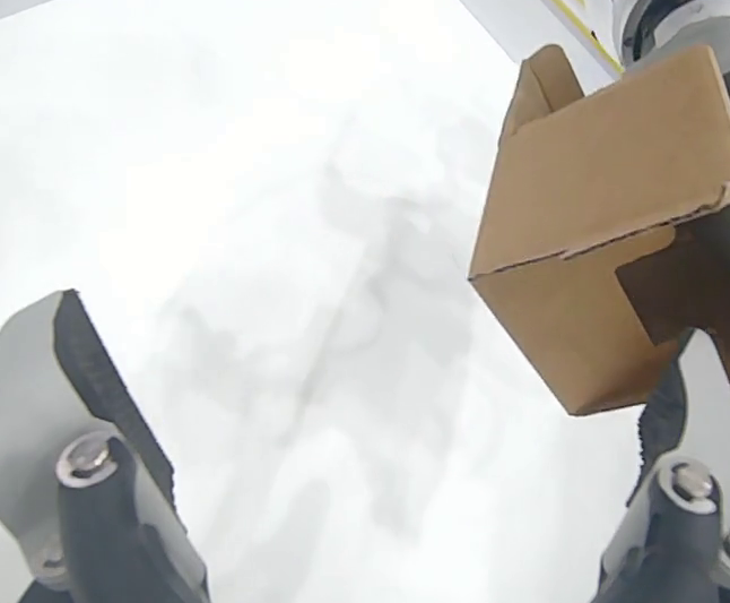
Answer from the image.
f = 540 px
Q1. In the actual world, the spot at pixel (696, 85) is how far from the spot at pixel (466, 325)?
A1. About 26.1 cm

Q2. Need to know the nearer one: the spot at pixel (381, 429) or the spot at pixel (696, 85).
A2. The spot at pixel (696, 85)

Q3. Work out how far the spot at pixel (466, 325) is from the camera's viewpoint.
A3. About 39.8 cm

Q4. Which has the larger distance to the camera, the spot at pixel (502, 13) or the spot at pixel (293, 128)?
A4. The spot at pixel (502, 13)

